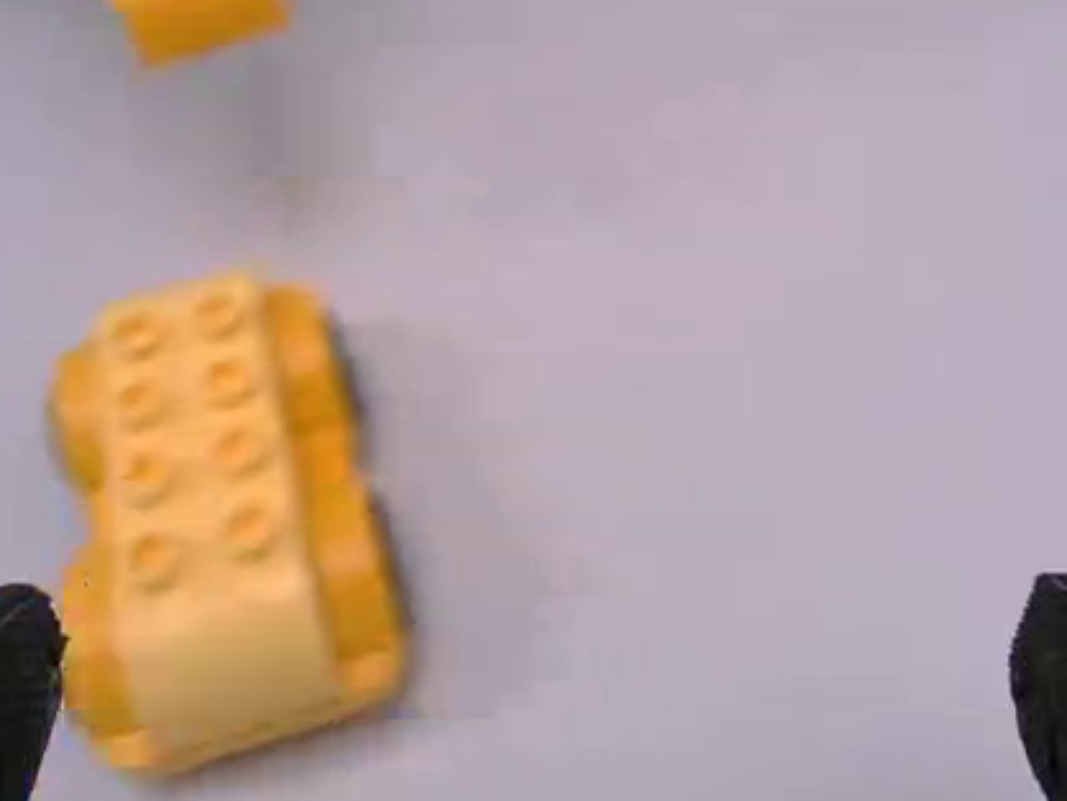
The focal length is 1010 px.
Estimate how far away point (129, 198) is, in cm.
27.7
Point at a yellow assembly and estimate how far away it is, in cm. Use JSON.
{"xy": [231, 592], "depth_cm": 16.9}
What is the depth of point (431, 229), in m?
0.269
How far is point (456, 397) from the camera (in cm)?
23.6
